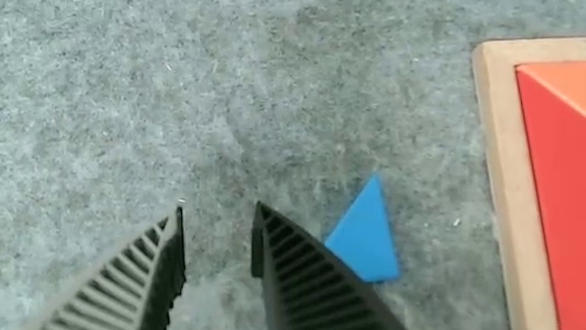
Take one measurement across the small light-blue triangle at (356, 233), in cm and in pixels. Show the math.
Real size ~ 2.2 cm
Edge pixels: (324, 240), (389, 226)
Apparent size = sqrt((389 - 324)**2 + (240 - 226)**2) = 66 px
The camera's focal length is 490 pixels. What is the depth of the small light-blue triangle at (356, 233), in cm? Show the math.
Depth = focal length * real size / apparent size = 490 * 2.2 / 66 = 16.3 cm
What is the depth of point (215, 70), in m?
0.195
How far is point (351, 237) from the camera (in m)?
0.162
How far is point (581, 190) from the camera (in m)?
0.160
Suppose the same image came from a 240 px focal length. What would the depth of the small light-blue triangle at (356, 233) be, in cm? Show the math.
Depth = focal length * real size / apparent size = 240 * 2.2 / 66 = 8.0 cm
